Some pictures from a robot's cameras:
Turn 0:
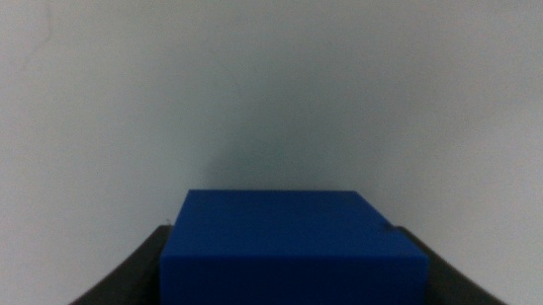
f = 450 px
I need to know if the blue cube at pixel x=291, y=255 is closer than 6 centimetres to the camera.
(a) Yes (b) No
b
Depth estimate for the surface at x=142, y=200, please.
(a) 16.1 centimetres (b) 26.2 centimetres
a
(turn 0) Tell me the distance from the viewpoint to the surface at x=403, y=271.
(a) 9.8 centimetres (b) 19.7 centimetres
a
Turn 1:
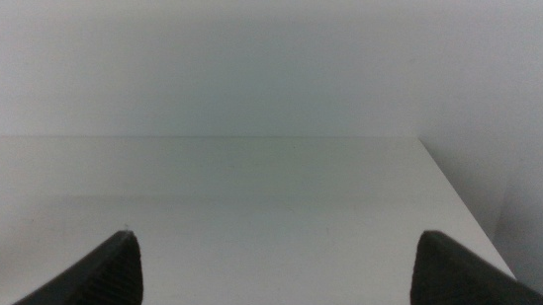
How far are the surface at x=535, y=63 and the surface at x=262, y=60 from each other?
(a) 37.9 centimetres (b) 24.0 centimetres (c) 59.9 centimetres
a
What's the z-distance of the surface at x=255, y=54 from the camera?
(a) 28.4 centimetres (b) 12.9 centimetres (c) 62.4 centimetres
c
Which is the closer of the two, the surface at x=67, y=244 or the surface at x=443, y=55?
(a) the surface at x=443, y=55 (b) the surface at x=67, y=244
b
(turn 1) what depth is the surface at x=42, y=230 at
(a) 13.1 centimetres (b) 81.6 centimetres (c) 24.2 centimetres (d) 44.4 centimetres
d
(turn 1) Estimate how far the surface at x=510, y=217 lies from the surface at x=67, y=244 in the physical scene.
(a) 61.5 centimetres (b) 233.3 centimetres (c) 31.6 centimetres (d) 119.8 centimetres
a
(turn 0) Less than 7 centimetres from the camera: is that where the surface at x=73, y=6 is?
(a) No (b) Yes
a
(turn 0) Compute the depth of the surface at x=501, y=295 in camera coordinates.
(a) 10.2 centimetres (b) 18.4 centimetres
b
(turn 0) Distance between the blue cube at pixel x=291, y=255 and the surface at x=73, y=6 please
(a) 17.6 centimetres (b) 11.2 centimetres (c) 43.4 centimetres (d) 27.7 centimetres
b
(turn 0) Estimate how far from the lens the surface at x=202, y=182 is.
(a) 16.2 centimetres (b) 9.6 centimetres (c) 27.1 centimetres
a
